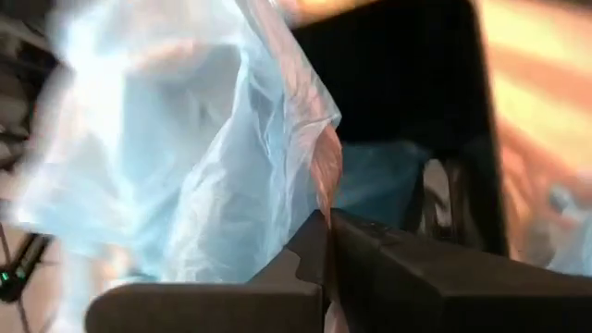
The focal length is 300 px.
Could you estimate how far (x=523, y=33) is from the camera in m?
0.302

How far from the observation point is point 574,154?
0.877ft

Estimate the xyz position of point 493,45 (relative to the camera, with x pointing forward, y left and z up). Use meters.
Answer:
(0.313, -0.207, 0.130)

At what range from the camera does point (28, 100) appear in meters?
2.095

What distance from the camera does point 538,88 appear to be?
288mm

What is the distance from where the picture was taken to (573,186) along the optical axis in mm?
264

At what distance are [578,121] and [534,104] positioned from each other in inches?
1.46

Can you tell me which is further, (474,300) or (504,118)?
(504,118)

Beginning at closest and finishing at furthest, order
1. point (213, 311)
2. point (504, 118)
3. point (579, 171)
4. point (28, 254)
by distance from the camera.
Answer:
point (213, 311), point (579, 171), point (504, 118), point (28, 254)

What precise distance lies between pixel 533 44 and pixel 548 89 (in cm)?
4.9

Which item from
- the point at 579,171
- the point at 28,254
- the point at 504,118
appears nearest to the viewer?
the point at 579,171

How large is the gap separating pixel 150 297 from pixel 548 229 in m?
0.339

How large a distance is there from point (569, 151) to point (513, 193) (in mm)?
58

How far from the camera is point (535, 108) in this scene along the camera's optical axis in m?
0.287

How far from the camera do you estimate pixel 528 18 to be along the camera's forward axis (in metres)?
0.302

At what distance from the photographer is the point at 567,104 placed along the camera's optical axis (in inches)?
10.85

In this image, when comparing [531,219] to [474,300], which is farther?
[531,219]

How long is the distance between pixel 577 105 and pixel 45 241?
0.989m

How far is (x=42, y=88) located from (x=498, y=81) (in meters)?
2.608

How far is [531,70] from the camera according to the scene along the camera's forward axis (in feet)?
0.963

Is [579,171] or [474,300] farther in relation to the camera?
[579,171]

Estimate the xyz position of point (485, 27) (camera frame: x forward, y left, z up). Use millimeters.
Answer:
(320, -202, 152)

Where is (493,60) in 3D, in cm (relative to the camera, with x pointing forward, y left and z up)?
(31.1, -20.5, 11.3)
